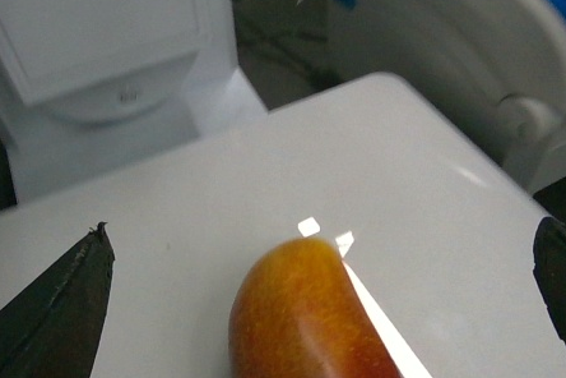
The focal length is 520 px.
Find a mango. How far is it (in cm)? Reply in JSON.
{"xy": [311, 363], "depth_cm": 17.1}
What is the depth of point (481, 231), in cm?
27.3
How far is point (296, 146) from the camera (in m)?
0.319
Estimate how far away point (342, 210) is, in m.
0.288
